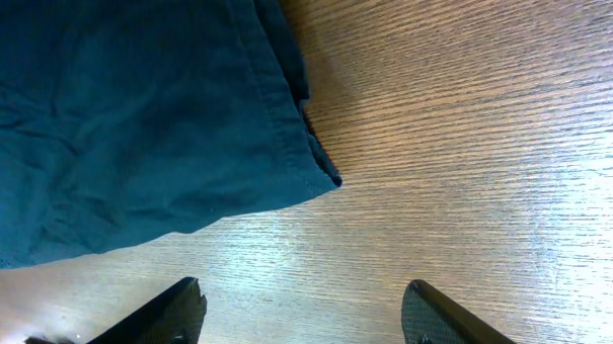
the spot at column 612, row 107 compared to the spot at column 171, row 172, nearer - the spot at column 612, row 107
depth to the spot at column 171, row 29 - 15.9 cm
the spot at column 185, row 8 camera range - 15.2 cm
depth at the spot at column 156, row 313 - 6.9 cm
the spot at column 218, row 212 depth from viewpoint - 19.9 cm
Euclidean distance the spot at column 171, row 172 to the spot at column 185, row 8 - 8.9 cm
